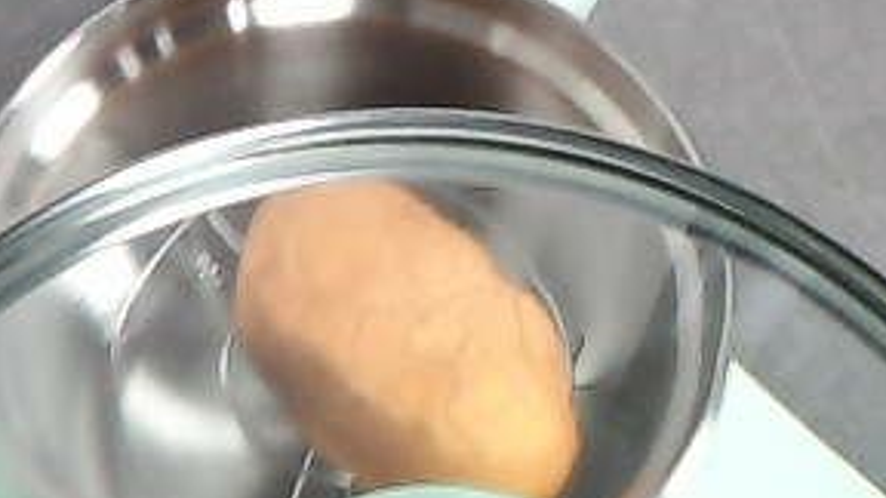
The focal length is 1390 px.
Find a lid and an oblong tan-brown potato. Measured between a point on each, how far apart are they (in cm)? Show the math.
Lid: pixel (552, 321), depth ≈ 29.1 cm
Oblong tan-brown potato: pixel (413, 361), depth ≈ 27.8 cm
Difference across the image ≈ 3.0 cm
Depth difference = 29.1 - 27.8 = 1.3 cm
Straight-line distance = √(difference across the image² + depth difference²) = √(3.0² + 1.3²) = 3.3 cm
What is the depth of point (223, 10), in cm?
30.7
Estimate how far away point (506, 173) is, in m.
0.166
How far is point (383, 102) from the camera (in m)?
0.322
